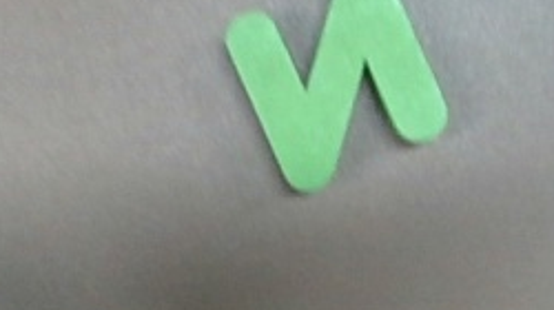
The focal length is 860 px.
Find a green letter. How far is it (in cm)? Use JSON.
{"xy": [368, 38], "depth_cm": 14.1}
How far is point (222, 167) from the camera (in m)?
0.152
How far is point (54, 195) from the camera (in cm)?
15.3
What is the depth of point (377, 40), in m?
0.141
